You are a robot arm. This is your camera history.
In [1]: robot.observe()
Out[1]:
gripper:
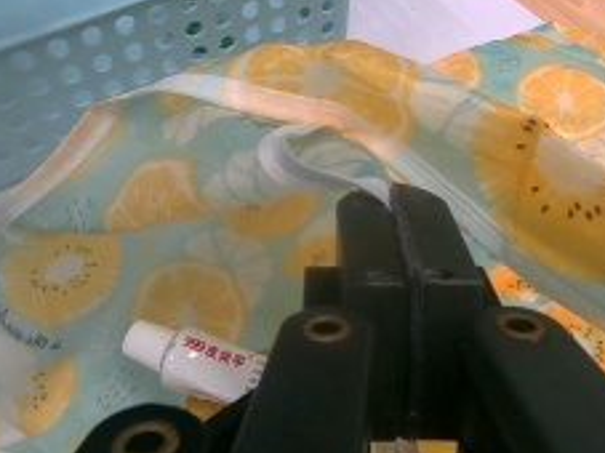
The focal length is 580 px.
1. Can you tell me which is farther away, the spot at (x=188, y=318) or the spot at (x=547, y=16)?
The spot at (x=547, y=16).
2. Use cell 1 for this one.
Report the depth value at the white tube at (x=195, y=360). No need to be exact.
191 millimetres.
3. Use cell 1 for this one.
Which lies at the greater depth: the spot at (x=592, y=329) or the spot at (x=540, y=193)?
The spot at (x=592, y=329).
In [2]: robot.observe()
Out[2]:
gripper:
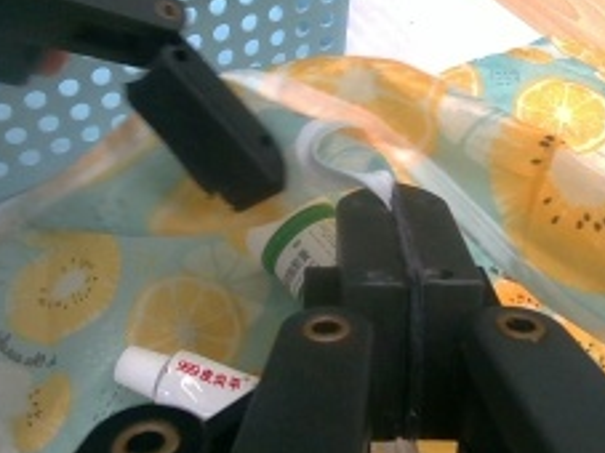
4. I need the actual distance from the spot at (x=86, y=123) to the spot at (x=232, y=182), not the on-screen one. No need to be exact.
177 millimetres.
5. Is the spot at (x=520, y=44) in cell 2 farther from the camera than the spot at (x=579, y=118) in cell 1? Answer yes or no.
Yes.
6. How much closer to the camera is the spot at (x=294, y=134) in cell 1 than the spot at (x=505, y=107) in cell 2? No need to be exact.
160 millimetres.
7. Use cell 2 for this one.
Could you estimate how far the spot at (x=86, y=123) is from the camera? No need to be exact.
277 millimetres.
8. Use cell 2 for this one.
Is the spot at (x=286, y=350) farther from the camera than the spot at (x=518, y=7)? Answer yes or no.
No.
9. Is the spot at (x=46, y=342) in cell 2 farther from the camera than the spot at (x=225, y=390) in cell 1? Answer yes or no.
Yes.
